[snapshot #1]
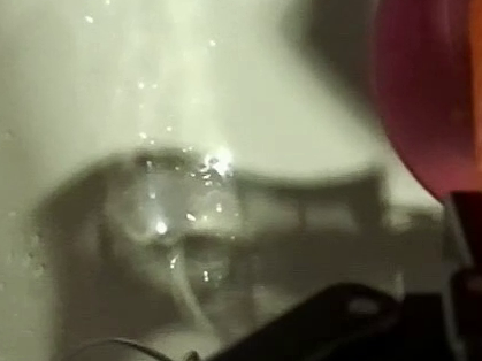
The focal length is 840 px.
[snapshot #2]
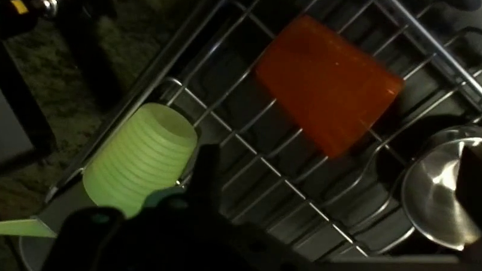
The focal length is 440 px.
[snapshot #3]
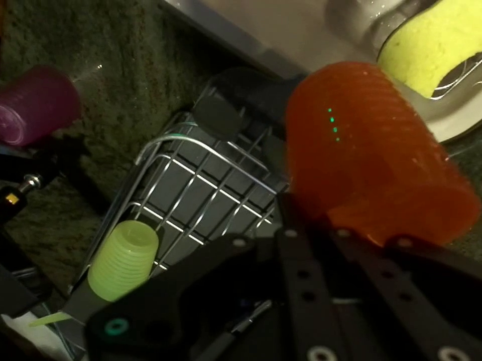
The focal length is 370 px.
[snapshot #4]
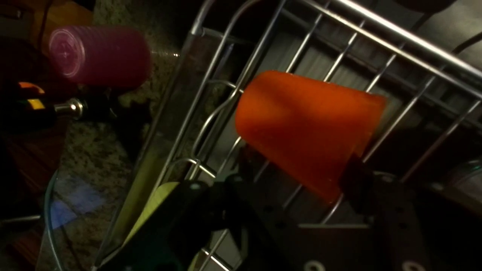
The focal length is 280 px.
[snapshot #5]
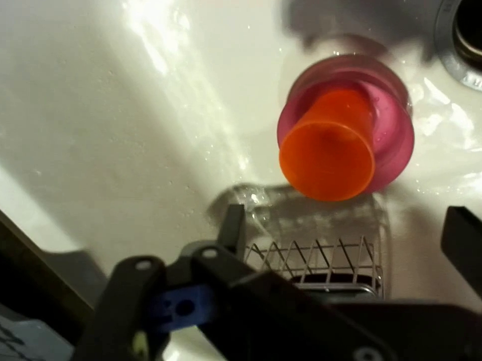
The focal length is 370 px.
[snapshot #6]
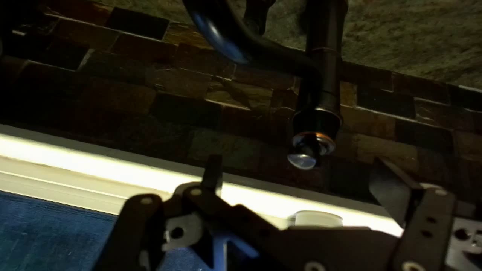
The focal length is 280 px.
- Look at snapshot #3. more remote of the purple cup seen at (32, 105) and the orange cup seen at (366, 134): The purple cup
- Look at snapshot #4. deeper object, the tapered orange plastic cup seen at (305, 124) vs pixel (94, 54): Pixel (94, 54)
